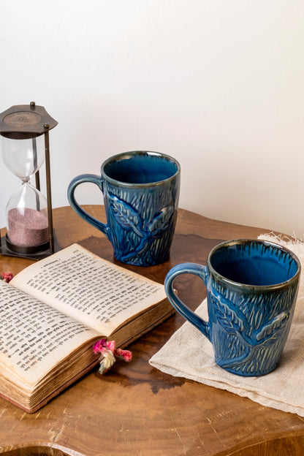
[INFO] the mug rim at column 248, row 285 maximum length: 0.087 m
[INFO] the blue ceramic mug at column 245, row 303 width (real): 0.129 m
